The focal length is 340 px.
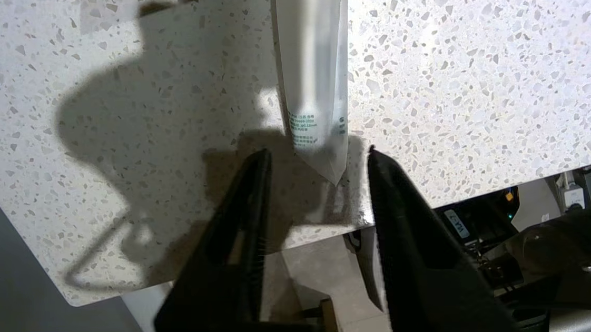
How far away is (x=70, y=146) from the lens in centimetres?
18.1

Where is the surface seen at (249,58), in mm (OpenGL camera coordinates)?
(-23, 53, -172)

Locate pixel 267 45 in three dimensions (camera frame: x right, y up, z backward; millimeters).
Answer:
(-14, 59, -170)

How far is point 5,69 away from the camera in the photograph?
166mm

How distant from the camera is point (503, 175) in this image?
20.2 cm

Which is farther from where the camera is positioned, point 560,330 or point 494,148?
point 560,330

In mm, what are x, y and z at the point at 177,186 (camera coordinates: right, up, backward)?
(-67, -12, -193)

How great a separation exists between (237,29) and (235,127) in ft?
0.159

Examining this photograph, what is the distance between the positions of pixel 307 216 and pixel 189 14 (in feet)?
0.407

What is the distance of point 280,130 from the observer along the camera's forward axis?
0.185 m

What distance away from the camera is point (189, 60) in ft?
0.559

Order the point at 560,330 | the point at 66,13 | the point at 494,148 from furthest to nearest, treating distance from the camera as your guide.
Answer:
the point at 560,330, the point at 494,148, the point at 66,13

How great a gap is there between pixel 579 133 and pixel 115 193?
26.7 centimetres

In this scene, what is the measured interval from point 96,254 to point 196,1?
0.518ft

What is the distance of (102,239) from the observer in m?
0.202

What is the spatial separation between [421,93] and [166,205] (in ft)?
0.508

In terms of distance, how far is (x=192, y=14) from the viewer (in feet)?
0.536

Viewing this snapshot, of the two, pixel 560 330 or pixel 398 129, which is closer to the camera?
pixel 398 129

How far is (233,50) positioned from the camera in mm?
170

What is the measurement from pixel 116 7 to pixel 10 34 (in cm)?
5.2

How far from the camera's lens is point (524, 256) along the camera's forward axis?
0.439m

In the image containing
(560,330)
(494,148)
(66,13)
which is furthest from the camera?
(560,330)
